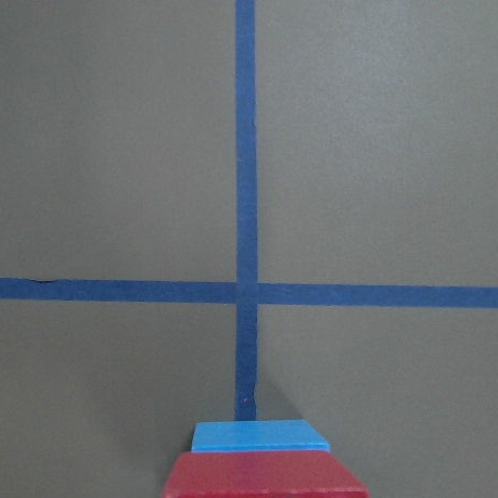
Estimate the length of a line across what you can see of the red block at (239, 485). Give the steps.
Real size ≈ 5.3 cm
Edge pixels: (165, 485), (364, 485)
Apparent size = 364 − 165 = 199 px
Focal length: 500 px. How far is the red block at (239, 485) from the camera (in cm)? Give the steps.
Distance = focal length × real size ÷ apparent size = 500 × 5.3 ÷ 199 = 13.3 cm
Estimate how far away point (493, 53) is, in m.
0.251
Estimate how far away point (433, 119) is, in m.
0.247
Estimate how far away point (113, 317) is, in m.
0.235
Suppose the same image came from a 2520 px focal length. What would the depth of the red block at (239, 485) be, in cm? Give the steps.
Distance = focal length × real size ÷ apparent size = 2520 × 5.3 ÷ 199 = 67.1 cm
